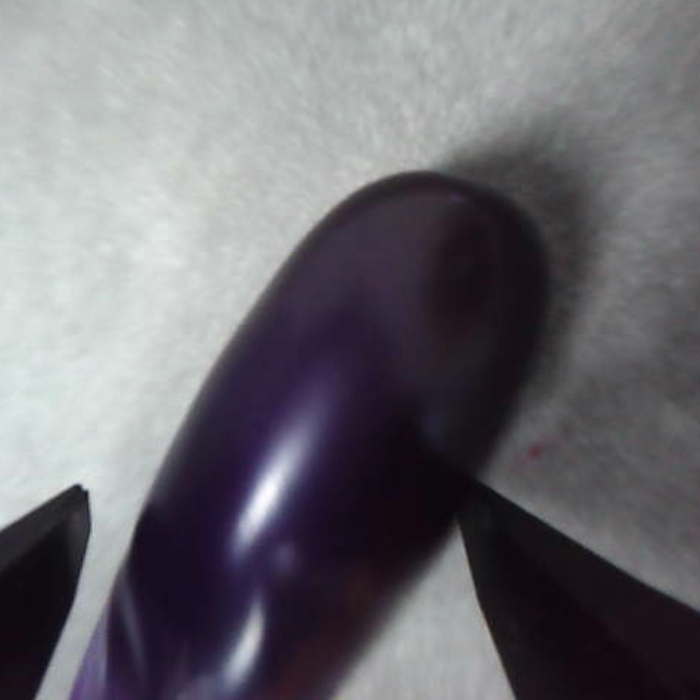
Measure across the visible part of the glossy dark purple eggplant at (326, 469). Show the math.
Physical size ~ 4.6 cm
Endpoints: (196, 402), (447, 532)
Apparent size = sqrt((447 - 196)**2 + (532 - 402)**2) = 283 px
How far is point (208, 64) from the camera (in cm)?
14.2
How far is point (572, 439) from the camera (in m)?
0.124
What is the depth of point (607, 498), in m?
0.123
